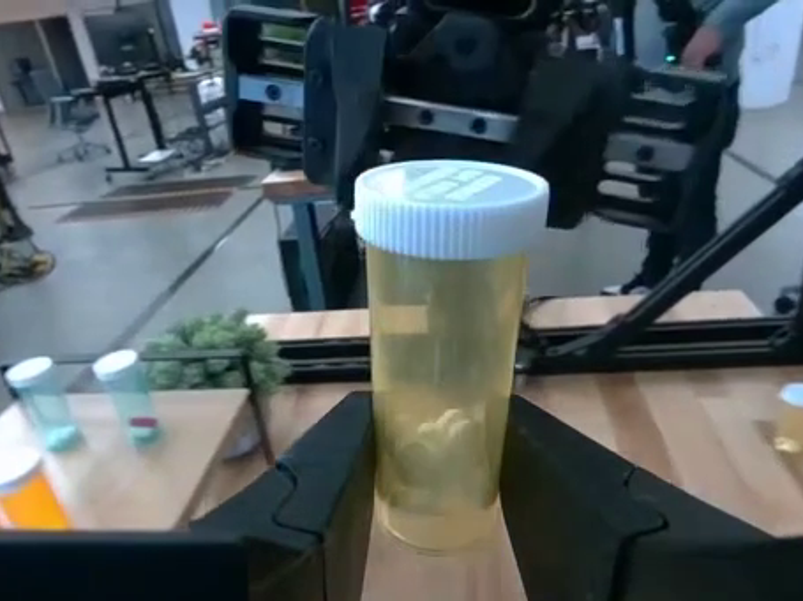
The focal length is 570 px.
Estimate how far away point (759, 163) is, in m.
3.727
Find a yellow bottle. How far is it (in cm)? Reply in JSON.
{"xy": [449, 214], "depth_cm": 7.4}
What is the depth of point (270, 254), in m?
3.469
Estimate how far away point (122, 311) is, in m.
3.044
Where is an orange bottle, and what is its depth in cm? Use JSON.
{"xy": [9, 469], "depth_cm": 27.9}
